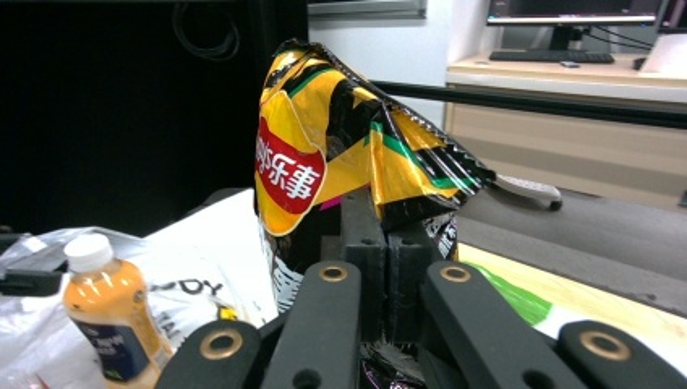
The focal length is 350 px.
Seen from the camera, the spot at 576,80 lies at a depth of 111.8 cm.
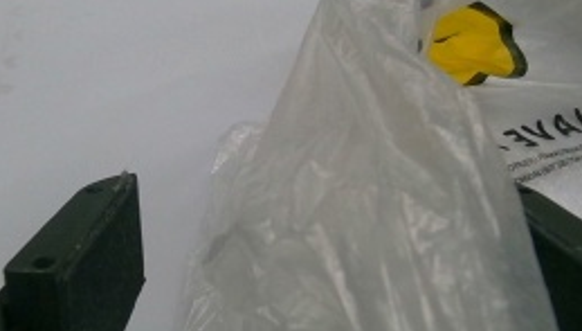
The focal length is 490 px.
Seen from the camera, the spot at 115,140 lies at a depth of 21.5 cm.
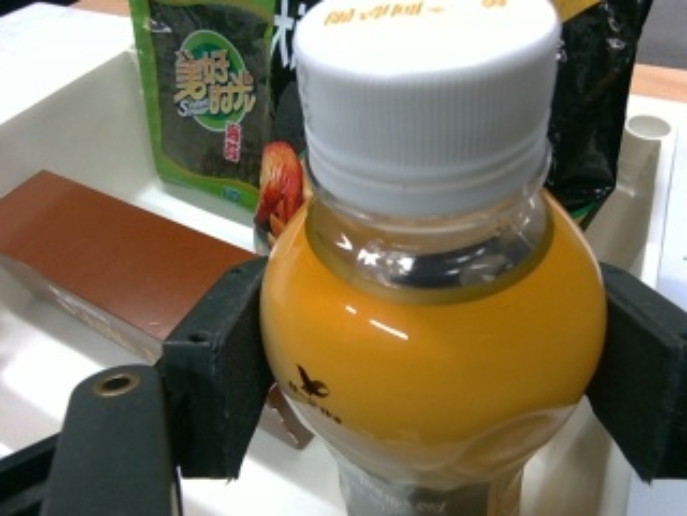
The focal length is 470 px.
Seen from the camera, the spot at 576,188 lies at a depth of 13.4 cm.
